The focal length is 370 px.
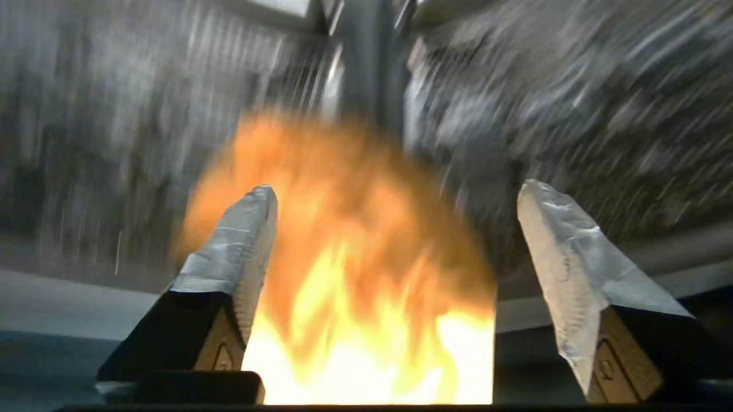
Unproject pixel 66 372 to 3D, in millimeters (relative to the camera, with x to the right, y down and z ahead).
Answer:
(-145, 80, 177)

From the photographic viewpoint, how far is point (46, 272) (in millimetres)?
206

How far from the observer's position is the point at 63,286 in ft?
0.670

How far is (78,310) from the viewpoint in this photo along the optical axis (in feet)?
0.652

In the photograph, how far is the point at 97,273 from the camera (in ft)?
0.730

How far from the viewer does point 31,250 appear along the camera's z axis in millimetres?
210

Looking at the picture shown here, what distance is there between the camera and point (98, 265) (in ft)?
0.747

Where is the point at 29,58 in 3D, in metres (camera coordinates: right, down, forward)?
(-0.266, -0.117, 0.290)

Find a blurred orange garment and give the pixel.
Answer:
[355,241]

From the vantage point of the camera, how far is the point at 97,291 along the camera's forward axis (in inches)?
8.38

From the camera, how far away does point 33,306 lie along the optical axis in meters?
0.188
